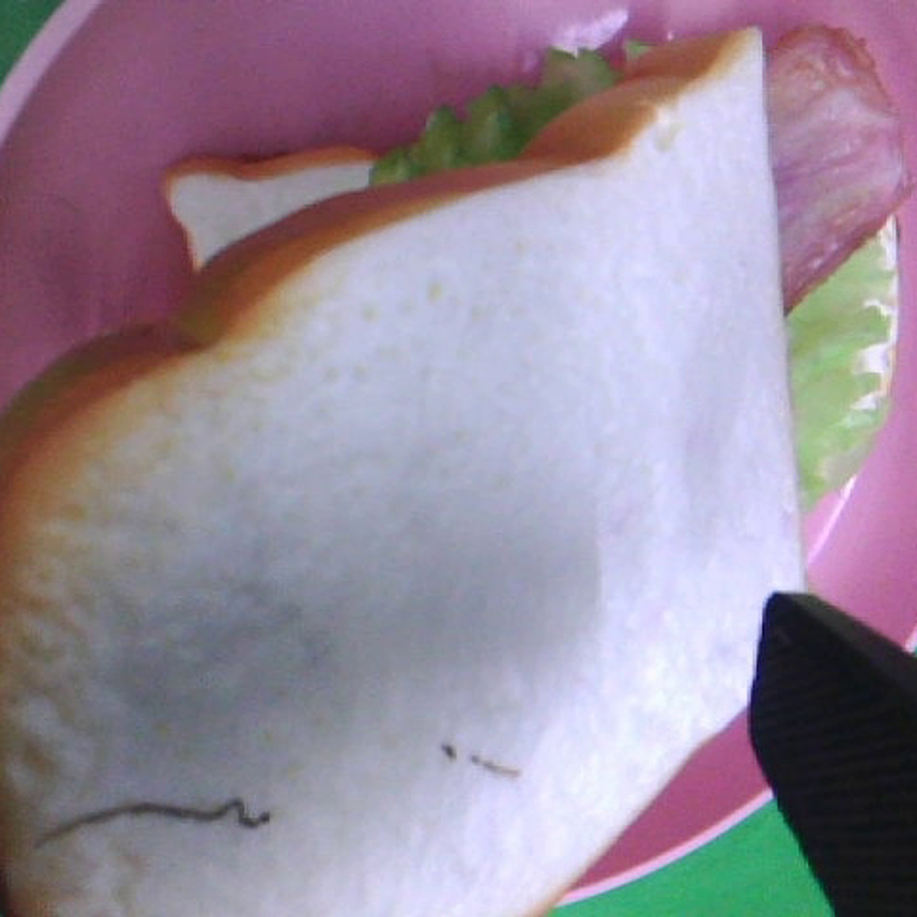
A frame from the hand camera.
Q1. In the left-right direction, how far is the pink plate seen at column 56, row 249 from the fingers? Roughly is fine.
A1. Left 0.06m

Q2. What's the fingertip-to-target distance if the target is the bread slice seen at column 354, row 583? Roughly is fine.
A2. Around 0.03m

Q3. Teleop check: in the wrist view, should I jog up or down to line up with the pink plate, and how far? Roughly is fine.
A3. Up 0.04m

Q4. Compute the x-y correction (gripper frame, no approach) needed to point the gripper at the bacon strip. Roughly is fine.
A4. Right 0.07m / up 0.06m

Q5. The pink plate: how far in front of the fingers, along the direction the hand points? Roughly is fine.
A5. Around 0.05m

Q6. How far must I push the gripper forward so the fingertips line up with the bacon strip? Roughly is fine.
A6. Around 0.07m

